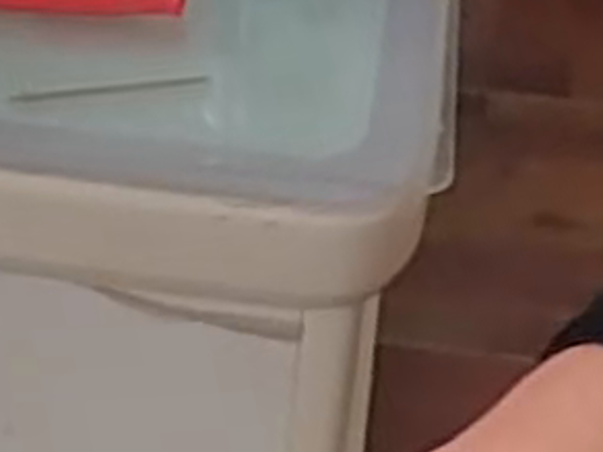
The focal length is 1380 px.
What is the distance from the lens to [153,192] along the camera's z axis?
380mm

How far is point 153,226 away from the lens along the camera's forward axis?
38.7 cm

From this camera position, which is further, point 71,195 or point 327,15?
point 327,15

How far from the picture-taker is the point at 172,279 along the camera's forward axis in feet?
1.319

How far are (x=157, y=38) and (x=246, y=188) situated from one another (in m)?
0.068

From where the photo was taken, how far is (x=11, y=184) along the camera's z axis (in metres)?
0.383

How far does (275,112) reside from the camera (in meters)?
0.399

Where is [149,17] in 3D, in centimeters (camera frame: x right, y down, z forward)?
(-4.6, -6.3, 42.2)

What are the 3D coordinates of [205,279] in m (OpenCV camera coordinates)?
(-0.028, 0.016, 0.400)

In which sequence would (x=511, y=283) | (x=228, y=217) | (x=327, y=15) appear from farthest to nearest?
(x=511, y=283) > (x=327, y=15) > (x=228, y=217)

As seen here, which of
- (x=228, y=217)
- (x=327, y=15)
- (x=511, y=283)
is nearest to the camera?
(x=228, y=217)

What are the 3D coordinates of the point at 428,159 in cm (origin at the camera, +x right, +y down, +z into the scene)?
(3.5, -1.8, 38.6)

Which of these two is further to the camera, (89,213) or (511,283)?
(511,283)

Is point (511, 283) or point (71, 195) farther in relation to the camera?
point (511, 283)

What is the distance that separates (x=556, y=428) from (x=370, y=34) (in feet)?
0.593

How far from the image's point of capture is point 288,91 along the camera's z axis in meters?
0.406

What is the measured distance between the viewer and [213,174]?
380 mm

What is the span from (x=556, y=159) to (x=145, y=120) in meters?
0.767

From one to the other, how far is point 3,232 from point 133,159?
4.5cm

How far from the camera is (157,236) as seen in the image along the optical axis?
38.9 cm

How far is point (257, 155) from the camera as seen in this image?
0.385 metres

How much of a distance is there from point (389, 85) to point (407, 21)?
0.038 m

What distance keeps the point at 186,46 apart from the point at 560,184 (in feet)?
2.412
